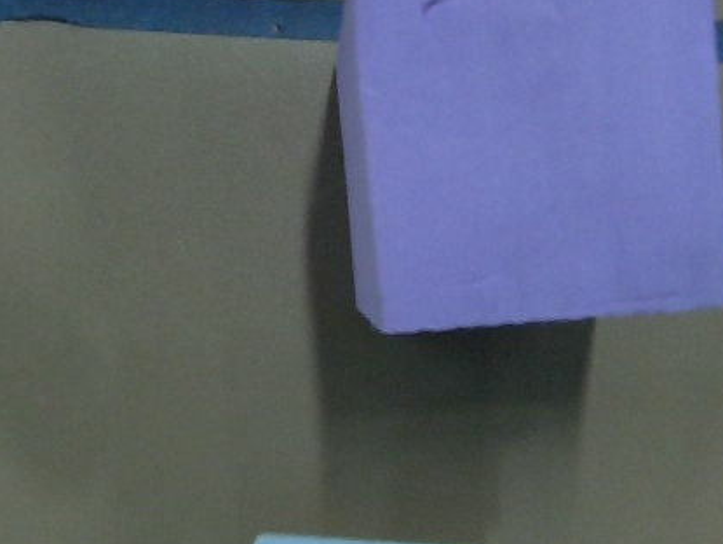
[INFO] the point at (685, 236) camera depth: 0.139 m
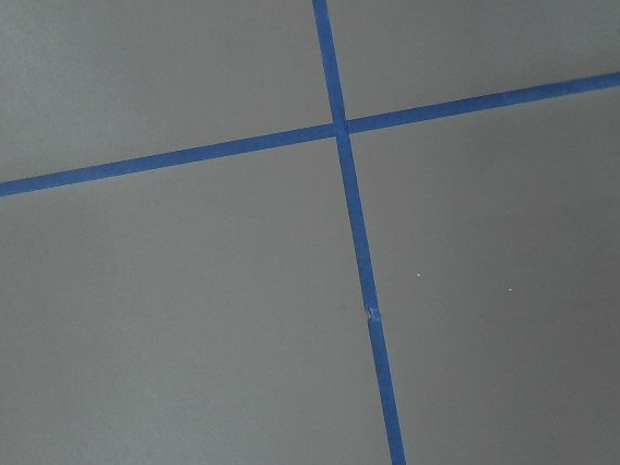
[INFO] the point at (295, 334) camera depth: 0.371 m
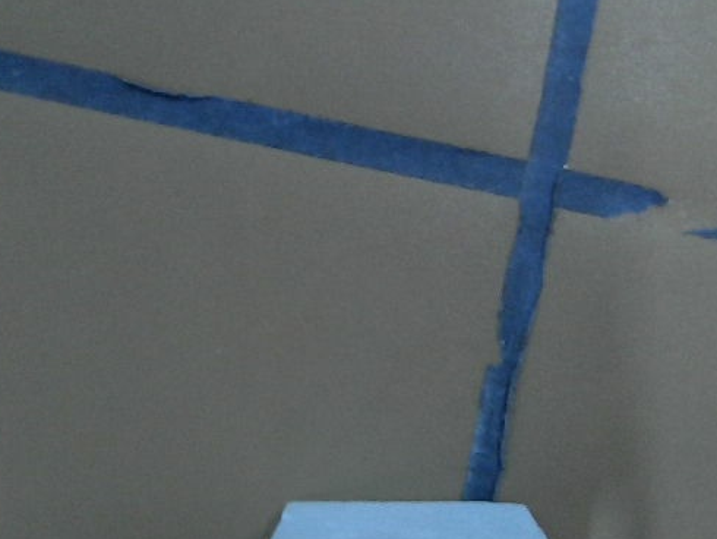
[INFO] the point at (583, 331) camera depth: 0.170 m
